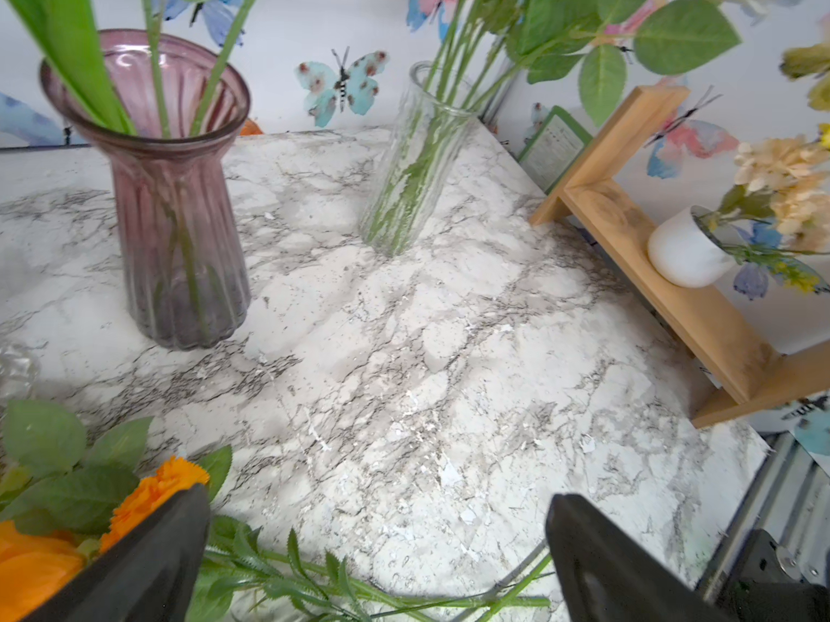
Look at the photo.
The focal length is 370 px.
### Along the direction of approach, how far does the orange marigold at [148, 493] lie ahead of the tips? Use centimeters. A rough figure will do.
8 cm.

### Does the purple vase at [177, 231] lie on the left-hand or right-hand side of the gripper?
Left.

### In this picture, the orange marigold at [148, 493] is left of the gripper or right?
Left.

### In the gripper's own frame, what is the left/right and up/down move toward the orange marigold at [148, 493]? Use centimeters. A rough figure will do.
Left: 13 cm, down: 10 cm.

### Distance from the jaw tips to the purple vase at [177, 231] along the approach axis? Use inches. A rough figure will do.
7 in.

